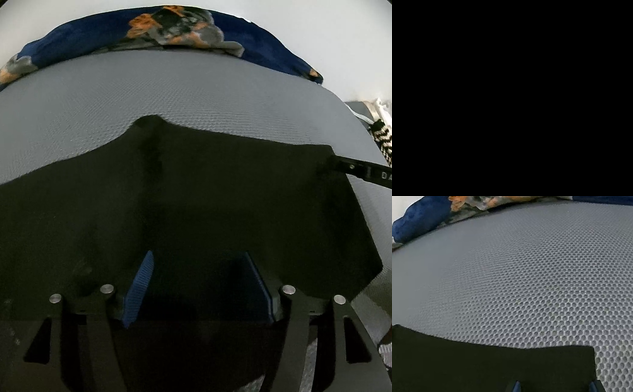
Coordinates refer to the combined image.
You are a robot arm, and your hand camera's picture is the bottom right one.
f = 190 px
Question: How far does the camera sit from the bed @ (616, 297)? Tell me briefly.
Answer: Depth: 16.7 centimetres.

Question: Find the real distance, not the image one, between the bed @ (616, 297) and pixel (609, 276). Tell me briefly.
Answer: Around 3.4 centimetres, point to point.

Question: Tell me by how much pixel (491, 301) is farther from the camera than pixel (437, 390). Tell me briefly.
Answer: Roughly 6.7 centimetres.

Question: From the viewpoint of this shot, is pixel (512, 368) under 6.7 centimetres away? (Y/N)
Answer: N.

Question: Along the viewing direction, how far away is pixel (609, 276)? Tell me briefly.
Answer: Depth: 19.1 centimetres.

